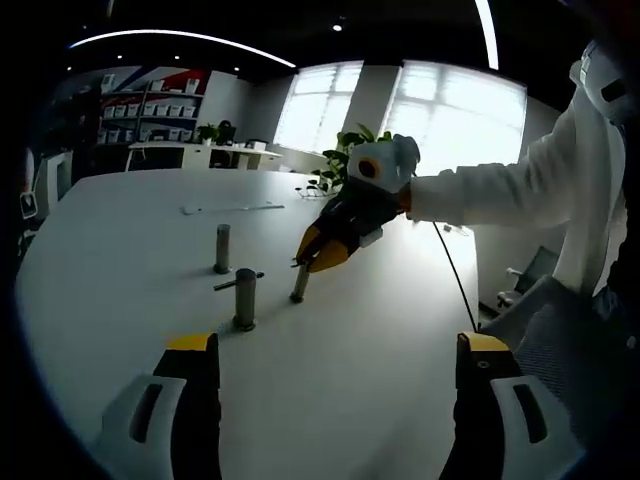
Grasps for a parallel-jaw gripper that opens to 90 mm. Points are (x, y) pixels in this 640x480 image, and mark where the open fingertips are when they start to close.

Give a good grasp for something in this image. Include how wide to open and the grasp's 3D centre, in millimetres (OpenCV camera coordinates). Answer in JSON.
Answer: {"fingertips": [[209, 309], [270, 294]], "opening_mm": 67, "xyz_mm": [-87, 55, 182]}

